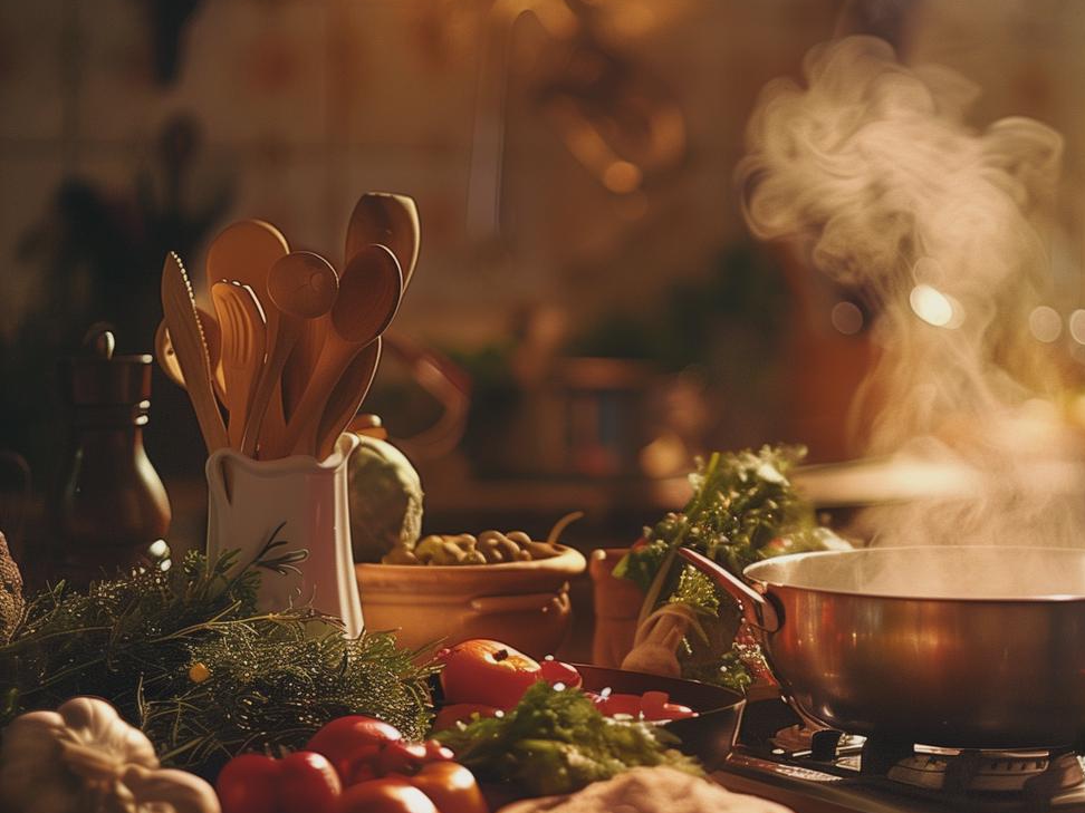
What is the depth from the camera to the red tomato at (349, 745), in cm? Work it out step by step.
Edge pixels: (394, 727), (342, 782)
Physical span parallel to the image plane: about 4.4 cm
Span in the image = sqrt((394 - 342)^2 + (782 - 727)^2) = 76 px
Focal length: about 1920 px
Distance from the camera = focal length * physical span / span in the image = 1920 * 4.4 / 76 = 111.2 cm
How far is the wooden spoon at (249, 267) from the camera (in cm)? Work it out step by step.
Edge pixels: (234, 223), (209, 296)
Physical span parallel to the image plane: about 5.9 cm
Span in the image = sqrt((234 - 209)^2 + (296 - 223)^2) = 77 px
Distance from the camera = focal length * physical span / span in the image = 1920 * 5.9 / 77 = 147.1 cm
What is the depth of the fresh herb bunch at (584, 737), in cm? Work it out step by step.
Edge pixels: (447, 732), (693, 766)
Physical span parallel to the image plane: about 14.3 cm
Span in the image = sqrt((693 - 447)^2 + (766 - 732)^2) = 248 px
Distance from the camera = focal length * physical span / span in the image = 1920 * 14.3 / 248 = 110.7 cm
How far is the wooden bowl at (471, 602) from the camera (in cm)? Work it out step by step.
Edge pixels: (358, 589), (586, 569)
Physical span parallel to the image plane: about 17.4 cm
Span in the image = sqrt((586 - 358)^2 + (589 - 569)^2) = 229 px
Distance from the camera = focal length * physical span / span in the image = 1920 * 17.4 / 229 = 145.9 cm
